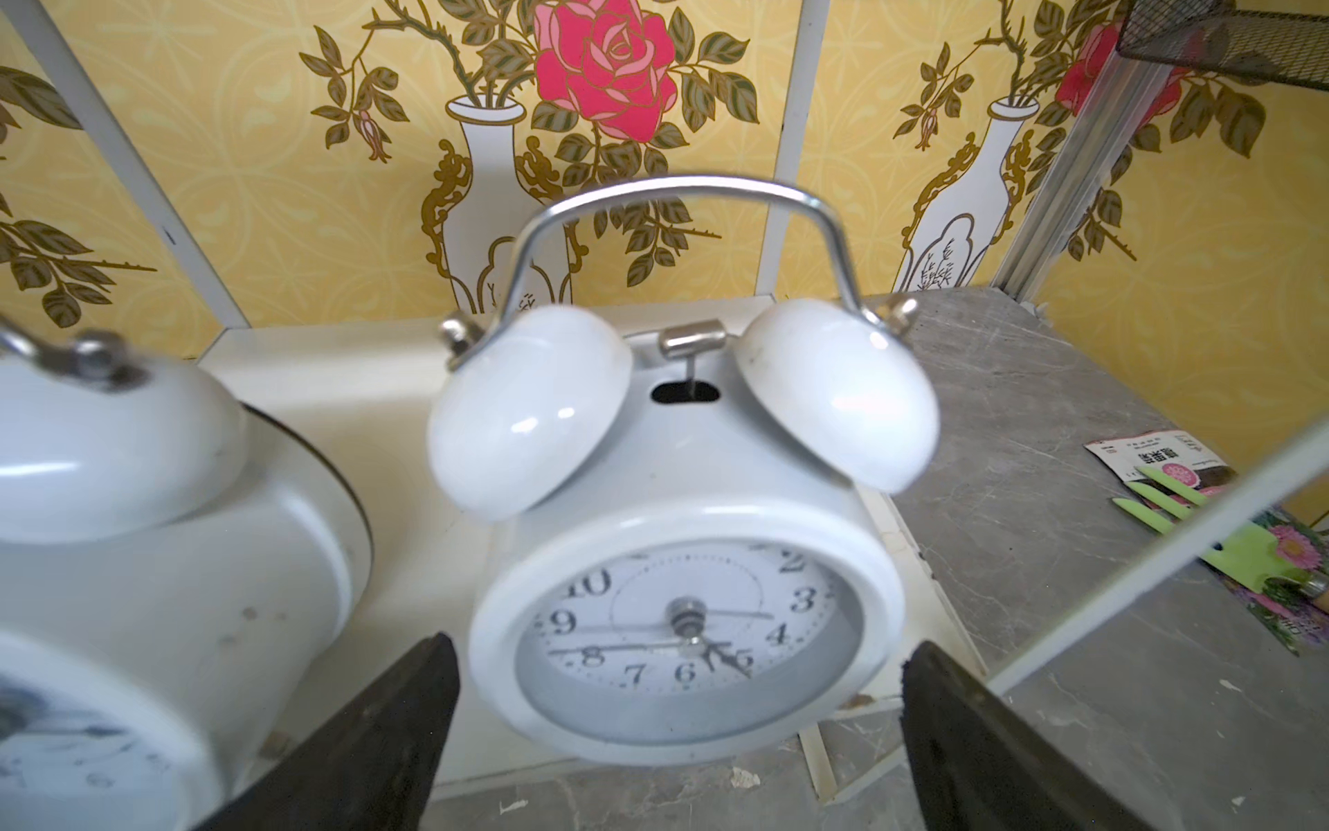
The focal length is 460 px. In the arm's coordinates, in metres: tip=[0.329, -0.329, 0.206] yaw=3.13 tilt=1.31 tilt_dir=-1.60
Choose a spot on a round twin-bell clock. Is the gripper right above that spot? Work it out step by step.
Round twin-bell clock: pixel (689, 610)
Where the gripper would land: (668, 664)
Offset right in the picture ≈ 0.003 m
Offset up in the picture ≈ 0.003 m
Picture right, in the arm's axes = (cos(yaw), sin(yaw)) = (cos(3.13), sin(3.13)) = (-1.000, 0.012)
Picture up, in the arm's axes = (-sin(yaw), cos(yaw)) = (-0.012, -1.000)
Move = offset right · picture right + offset up · picture up = 0.003 · (-1.000, 0.012) + 0.003 · (-0.012, -1.000) = (-0.003, -0.003) m
Target = tip + move = (0.329, -0.329) + (-0.003, -0.003) = (0.326, -0.332) m
Length of the move = √((-0.003)² + (-0.003)²) = 0.004 m
Lined up (within 0.02 m)? 0.004 < 0.02, so yes
